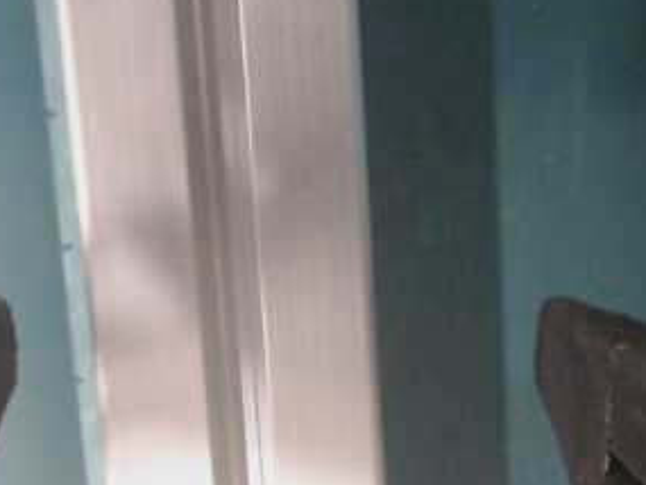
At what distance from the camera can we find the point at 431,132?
201mm

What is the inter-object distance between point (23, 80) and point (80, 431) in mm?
52

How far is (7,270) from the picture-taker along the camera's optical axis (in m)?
0.204

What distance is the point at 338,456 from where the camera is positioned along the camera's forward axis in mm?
157

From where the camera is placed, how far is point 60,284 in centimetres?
20.5

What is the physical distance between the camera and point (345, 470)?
0.515 feet

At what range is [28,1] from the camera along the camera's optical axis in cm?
19.4

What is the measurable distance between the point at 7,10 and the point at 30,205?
27 mm

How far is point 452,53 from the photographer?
199 mm

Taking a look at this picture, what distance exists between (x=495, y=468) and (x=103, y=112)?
95 mm

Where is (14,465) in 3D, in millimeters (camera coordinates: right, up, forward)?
(-45, -32, 212)

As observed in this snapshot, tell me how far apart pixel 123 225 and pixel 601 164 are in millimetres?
81

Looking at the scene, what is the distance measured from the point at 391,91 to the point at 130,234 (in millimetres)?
61

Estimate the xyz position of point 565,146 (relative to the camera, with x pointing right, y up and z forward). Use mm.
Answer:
(33, 13, 204)

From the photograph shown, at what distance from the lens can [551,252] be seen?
0.207 metres

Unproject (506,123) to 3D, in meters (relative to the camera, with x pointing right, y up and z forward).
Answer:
(0.025, 0.016, 0.202)

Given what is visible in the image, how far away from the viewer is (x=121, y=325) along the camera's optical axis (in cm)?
15.3
